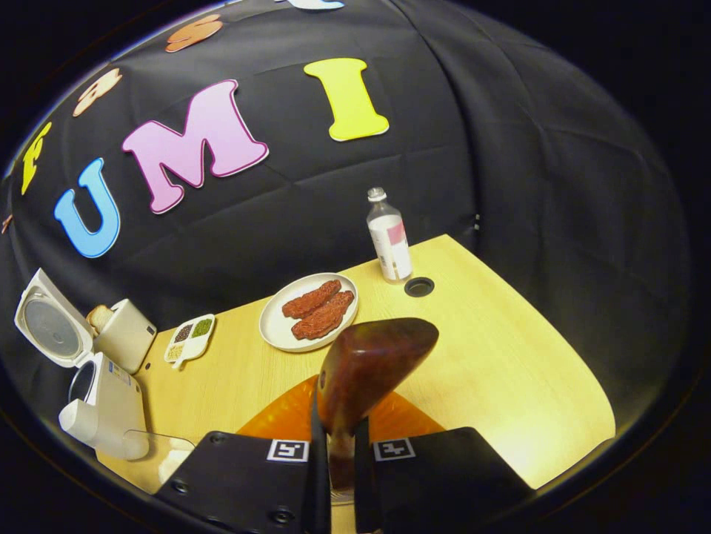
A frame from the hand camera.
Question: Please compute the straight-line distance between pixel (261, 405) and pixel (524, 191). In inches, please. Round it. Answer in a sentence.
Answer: Pixel (524, 191) lies at a distance from pixel (261, 405) of about 32 inches.

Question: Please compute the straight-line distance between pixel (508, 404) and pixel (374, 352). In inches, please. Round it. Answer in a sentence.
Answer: Pixel (374, 352) lies at a distance from pixel (508, 404) of about 10 inches.

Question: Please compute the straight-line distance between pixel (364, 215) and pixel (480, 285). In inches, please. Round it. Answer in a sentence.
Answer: Pixel (480, 285) lies at a distance from pixel (364, 215) of about 15 inches.

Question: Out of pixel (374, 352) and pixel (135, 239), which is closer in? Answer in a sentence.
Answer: Comparing pixel (374, 352) with pixel (135, 239), the nearer to the camera is pixel (374, 352).

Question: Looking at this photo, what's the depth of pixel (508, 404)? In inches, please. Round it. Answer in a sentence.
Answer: Pixel (508, 404) sits 7 inches from the camera.

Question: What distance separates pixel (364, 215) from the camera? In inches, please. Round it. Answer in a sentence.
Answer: Pixel (364, 215) lies at roughly 25 inches from the camera.

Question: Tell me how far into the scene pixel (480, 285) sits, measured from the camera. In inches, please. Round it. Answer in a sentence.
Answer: The depth of pixel (480, 285) is 15 inches.

